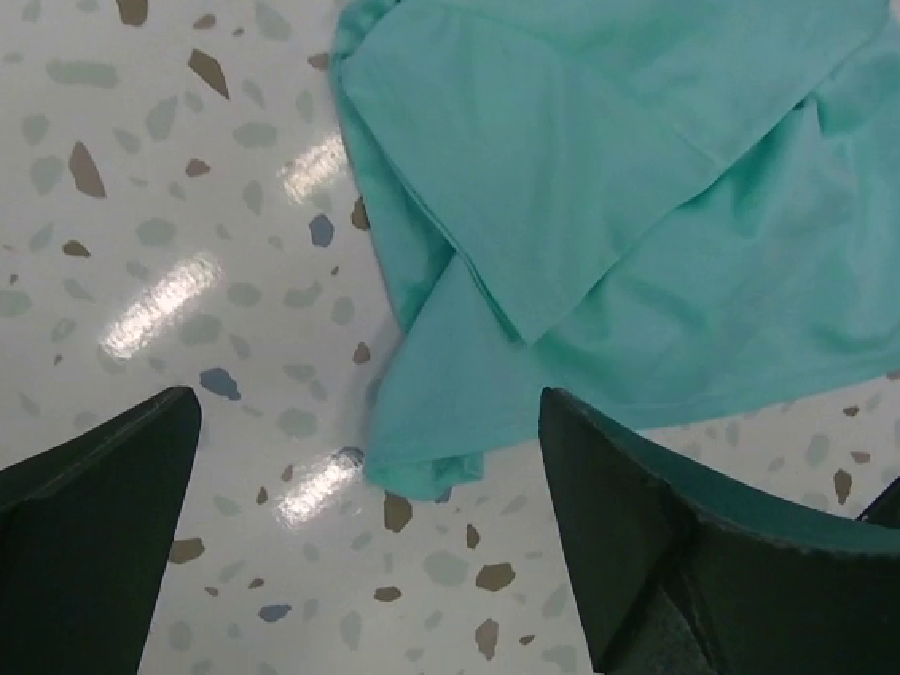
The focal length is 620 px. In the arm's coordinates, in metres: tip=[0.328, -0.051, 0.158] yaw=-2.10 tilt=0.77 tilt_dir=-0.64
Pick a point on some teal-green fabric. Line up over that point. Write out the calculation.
Teal-green fabric: pixel (622, 118)
Going straight down, the gripper lands at: (342, 321)
Offset right in the image ≈ 0.138 m
Offset up in the image ≈ 0.103 m
Image right, in the arm's axes = (cos(yaw), sin(yaw)) = (cos(-2.10), sin(-2.10)) = (-0.505, -0.863)
Image up, in the arm's axes = (-sin(yaw), cos(yaw)) = (0.863, -0.505)
Move = offset right · image right + offset up · image up = 0.138 · (-0.505, -0.863) + 0.103 · (0.863, -0.505) = (0.019, -0.171) m
New position = tip + move = (0.328, -0.051) + (0.019, -0.171) = (0.347, -0.222) m
Length of the move = √(0.019² + (-0.171)²) = 0.172 m
Lined up already (within 0.02 m)? 0.172 ≥ 0.02, so no
